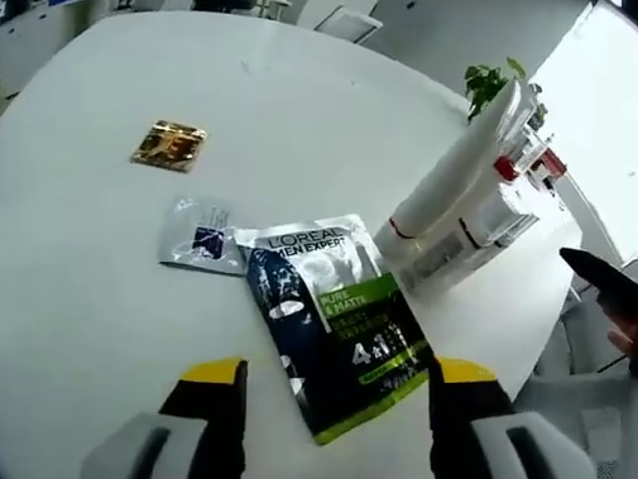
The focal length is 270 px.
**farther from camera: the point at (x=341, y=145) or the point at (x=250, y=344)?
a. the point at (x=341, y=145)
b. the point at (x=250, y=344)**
a.

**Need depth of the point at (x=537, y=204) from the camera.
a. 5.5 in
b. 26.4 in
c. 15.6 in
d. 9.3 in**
b.

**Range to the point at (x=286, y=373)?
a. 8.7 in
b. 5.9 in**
b.

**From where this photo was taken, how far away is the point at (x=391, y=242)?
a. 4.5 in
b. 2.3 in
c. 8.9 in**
c.

